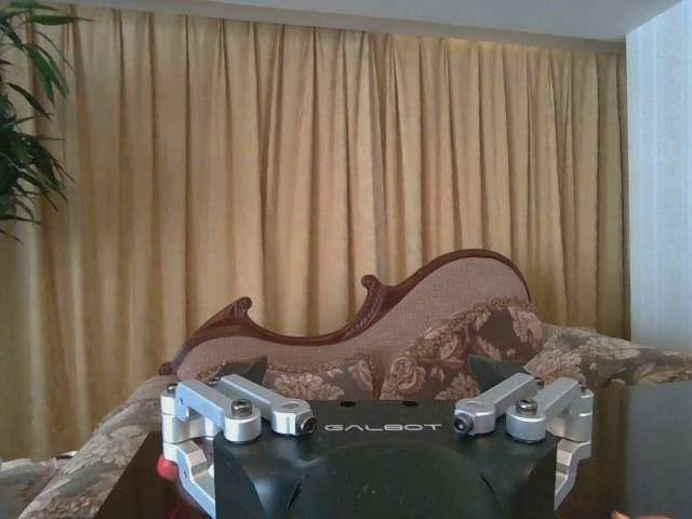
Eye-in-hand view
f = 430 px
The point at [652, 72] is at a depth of 2.17 m.
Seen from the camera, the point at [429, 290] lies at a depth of 1.93 m.
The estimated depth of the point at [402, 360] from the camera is 1.66 m.
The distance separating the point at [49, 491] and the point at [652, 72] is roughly 2.92 m.
